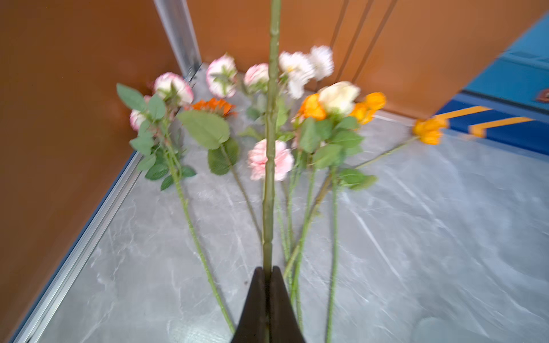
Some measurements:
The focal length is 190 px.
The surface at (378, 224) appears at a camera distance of 34.5 cm.
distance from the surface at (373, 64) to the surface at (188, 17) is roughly 41.5 cm
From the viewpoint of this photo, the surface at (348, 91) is 35.9 cm away.
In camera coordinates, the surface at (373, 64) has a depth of 40.2 cm.
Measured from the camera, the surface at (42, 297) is 30.2 cm away.
